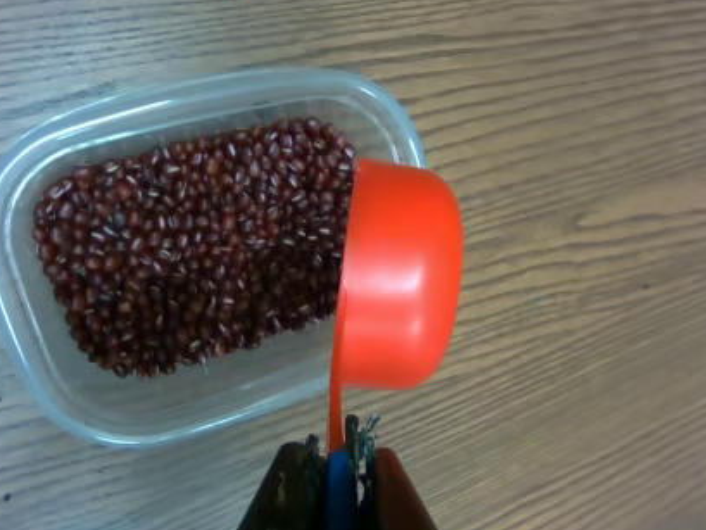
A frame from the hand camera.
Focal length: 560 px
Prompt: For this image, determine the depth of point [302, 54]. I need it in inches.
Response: 10.8 in

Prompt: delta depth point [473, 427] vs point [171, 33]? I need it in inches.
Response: 3.3 in

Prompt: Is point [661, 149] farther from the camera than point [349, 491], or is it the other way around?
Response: point [661, 149]

